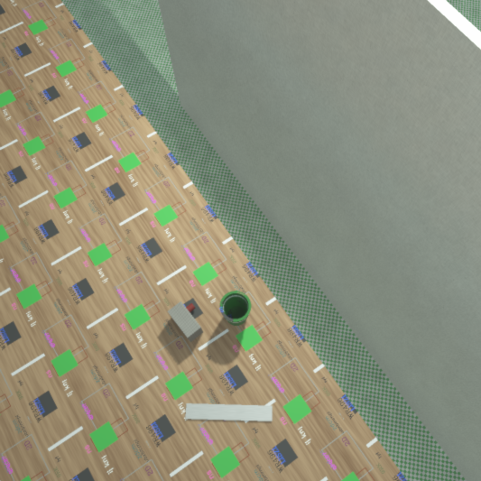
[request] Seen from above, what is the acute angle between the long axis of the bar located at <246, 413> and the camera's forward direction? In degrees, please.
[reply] About 85°.
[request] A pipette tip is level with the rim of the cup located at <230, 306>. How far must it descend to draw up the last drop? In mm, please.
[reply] About 70 mm.
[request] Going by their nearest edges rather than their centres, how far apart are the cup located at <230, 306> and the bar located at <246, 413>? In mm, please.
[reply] About 144 mm.
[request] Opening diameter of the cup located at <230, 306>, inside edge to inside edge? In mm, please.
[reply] About 48 mm.
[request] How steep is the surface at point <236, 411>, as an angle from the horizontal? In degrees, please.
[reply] About 0°.
